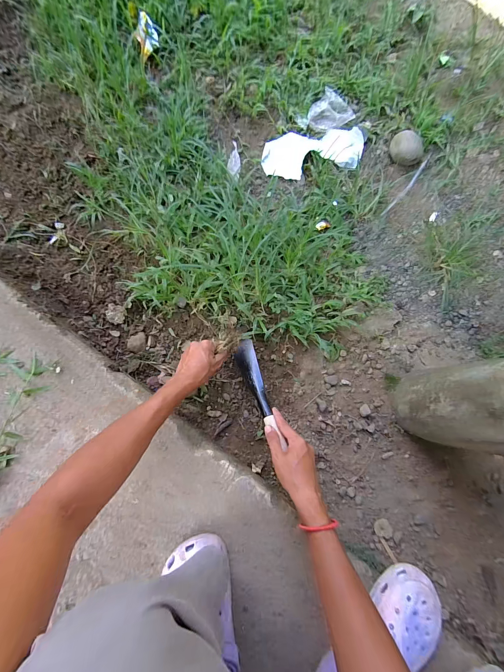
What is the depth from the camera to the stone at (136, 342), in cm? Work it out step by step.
Opposite edges: (137, 332), (137, 353)
Real size across the line of sight ≈ 4.4 cm
Apparent size = 353 − 332 = 21 px
Focal length ≈ 280 px
Distance from the camera = focal length × real size / apparent size = 280 × 4.4 / 21 = 58.7 cm
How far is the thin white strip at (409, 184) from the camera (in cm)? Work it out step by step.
Opposite edges: (431, 155), (382, 216)
Real size across the line of sight ≈ 21.3 cm
Apparent size = √((431 − 382)² + (216 − 155)²) = 78 px
Distance from the camera = focal length × real size / apparent size = 280 × 21.3 / 78 = 76.5 cm
